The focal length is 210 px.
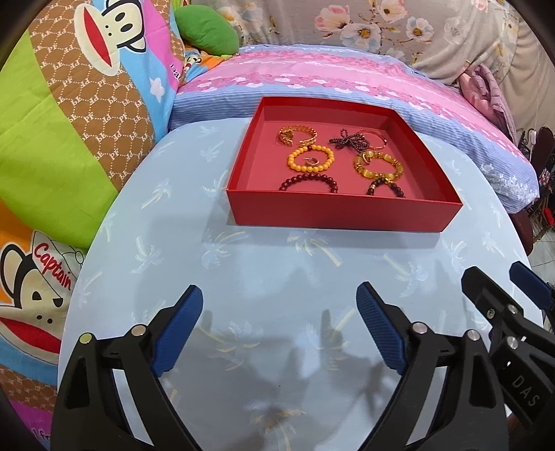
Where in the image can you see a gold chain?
(297,135)

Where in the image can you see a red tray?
[343,213]

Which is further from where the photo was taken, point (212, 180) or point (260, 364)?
point (212, 180)

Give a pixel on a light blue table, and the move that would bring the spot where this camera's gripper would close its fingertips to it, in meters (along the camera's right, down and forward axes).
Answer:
(264, 277), offset (-0.011, 0.011, 0.051)

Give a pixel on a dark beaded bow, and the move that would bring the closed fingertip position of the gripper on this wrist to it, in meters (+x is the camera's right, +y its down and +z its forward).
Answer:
(347, 140), offset (0.107, -0.164, 0.166)

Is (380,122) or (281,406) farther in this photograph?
(380,122)

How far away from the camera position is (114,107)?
22.2cm

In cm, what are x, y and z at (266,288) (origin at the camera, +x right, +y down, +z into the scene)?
(-0.9, 5.4, 17.5)

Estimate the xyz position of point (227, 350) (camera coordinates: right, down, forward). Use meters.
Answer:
(-0.040, 0.098, 0.143)

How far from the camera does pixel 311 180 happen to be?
25.3 cm

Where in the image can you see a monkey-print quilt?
(69, 104)

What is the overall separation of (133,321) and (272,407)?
5.63 inches

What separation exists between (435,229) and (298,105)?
287 mm

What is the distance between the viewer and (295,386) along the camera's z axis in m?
0.126

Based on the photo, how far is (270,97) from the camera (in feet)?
1.043

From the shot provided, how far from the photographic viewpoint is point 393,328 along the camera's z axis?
0.218 ft

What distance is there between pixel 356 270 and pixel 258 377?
12.5cm

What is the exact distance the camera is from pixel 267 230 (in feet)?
0.690

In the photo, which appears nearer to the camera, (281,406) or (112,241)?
(281,406)

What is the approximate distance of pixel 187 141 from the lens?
0.328 metres

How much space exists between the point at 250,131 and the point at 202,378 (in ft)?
0.878

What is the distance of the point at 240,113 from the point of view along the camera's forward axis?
1.320 feet
